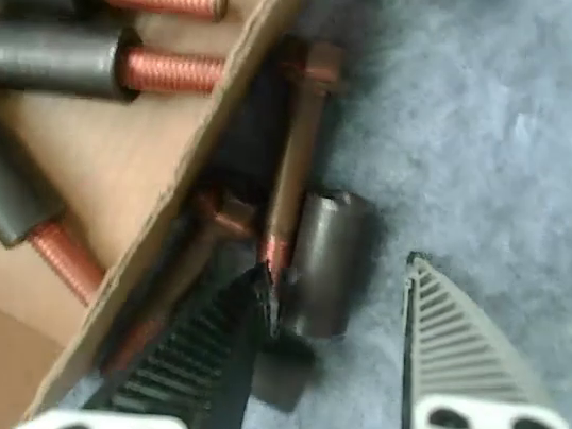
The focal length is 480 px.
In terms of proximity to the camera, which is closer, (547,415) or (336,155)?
(547,415)

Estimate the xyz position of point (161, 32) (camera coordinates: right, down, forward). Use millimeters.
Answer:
(-32, -46, 121)

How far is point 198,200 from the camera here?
4.80 inches

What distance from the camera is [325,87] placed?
0.11m

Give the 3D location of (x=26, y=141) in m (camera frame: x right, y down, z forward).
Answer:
(-0.073, -0.020, 0.137)

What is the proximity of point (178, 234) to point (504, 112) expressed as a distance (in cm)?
8.9

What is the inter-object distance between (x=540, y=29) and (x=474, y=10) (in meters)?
0.01

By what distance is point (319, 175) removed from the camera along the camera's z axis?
4.94 inches

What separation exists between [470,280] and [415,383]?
2.04 inches

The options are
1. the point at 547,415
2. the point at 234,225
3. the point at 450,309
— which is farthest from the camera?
the point at 234,225

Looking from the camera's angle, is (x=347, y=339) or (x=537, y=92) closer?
(x=537, y=92)

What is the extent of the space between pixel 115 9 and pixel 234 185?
0.05 metres

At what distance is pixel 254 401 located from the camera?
152mm

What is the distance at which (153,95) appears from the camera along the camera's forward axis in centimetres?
12.7

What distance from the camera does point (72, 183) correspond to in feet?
0.45

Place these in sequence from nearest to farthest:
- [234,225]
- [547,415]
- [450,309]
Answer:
1. [547,415]
2. [450,309]
3. [234,225]

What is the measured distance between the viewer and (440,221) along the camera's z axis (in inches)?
4.81

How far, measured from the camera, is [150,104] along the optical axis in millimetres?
128

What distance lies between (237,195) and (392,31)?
0.06 metres

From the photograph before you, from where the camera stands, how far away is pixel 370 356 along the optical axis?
0.14m

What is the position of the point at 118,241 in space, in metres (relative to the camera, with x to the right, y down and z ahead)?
(-0.048, 0.008, 0.140)

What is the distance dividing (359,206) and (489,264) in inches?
1.48
